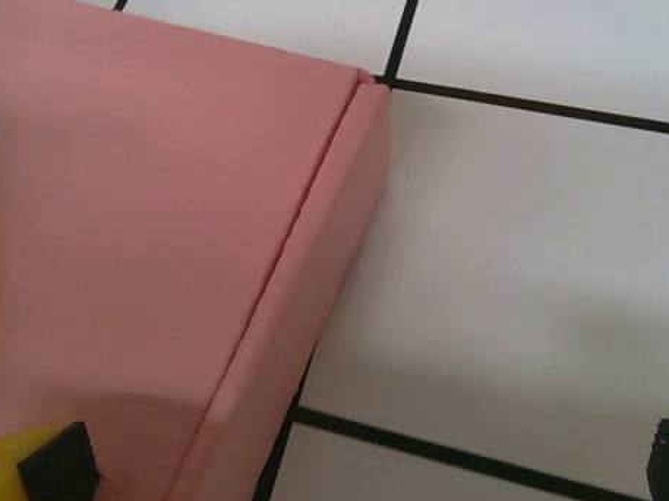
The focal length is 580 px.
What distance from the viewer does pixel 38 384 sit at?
106 mm

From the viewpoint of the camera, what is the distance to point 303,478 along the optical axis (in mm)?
135

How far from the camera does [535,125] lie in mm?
163

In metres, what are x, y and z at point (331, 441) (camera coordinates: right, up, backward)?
(-0.001, -0.045, -0.137)

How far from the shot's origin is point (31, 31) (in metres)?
0.141

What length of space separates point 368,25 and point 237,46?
6.8 centimetres

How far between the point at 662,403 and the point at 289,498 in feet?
0.291

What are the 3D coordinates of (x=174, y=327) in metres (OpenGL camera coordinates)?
(-0.029, -0.014, -0.107)

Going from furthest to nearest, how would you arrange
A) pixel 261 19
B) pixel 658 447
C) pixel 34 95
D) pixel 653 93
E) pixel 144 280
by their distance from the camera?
1. pixel 261 19
2. pixel 653 93
3. pixel 34 95
4. pixel 144 280
5. pixel 658 447

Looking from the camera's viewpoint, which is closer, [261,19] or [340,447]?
[340,447]

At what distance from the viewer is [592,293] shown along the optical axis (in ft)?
0.467

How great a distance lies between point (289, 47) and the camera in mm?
185

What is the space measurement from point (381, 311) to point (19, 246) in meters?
0.083

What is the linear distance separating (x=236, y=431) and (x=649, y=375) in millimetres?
96

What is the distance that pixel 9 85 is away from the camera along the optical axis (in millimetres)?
135

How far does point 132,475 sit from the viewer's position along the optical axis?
0.323ft

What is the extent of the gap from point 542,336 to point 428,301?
0.029 metres

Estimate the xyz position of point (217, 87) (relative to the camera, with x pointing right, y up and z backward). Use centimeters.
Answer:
(-2.6, 3.6, -12.8)

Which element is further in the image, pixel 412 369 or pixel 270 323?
pixel 412 369

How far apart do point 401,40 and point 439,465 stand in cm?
12.5

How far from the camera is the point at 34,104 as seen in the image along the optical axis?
13.2 cm

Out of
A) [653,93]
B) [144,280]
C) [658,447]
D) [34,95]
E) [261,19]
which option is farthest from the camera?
[261,19]

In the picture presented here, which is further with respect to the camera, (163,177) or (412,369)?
(412,369)
